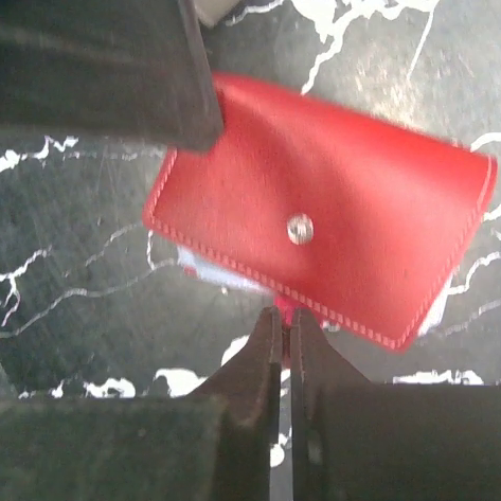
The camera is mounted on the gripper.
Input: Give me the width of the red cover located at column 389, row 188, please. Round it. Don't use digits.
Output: nine centimetres
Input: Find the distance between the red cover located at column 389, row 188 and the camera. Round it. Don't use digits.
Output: fifteen centimetres
